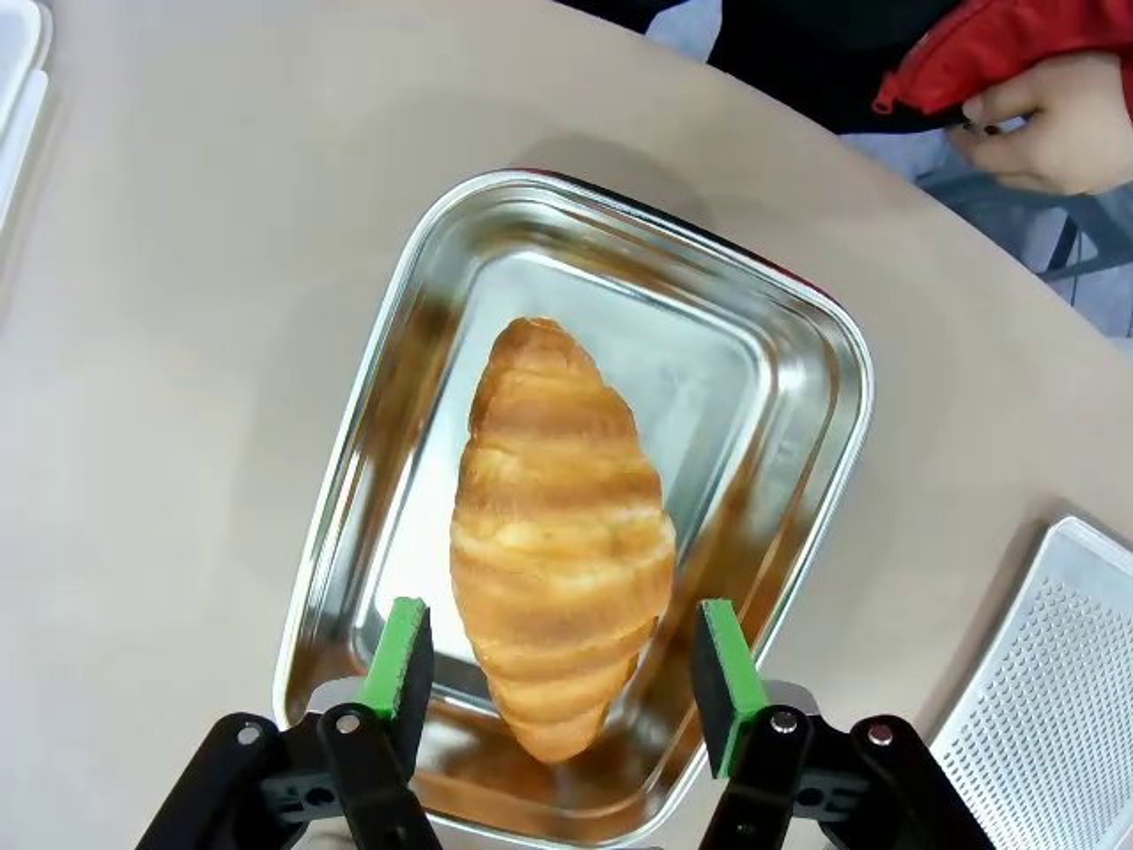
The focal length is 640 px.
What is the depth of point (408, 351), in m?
0.174
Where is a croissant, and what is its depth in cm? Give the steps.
Location: (558, 532)
Edges: (450, 541), (675, 541)
Size in the image = 675 - 450 = 225 px
Physical size ≈ 6.6 cm
Depth = focal length * physical size / size in the image = 640 * 6.6 / 225 = 18.8 cm
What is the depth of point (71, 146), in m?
0.179
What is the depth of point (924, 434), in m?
0.218
